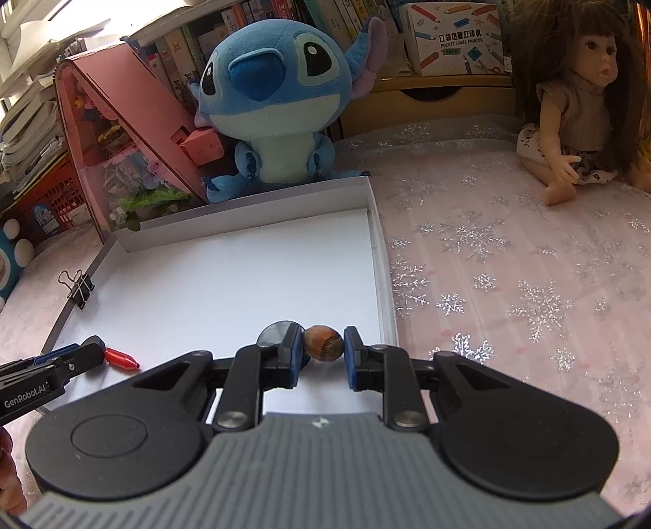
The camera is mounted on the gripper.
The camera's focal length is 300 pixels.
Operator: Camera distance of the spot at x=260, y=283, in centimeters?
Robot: 23.2 centimeters
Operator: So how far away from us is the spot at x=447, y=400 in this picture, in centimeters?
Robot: 7.1 centimeters
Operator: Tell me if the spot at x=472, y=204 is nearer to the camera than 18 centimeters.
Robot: No
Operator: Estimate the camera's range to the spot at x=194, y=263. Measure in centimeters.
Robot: 27.0 centimeters
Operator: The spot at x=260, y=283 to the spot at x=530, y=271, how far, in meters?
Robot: 0.205 meters
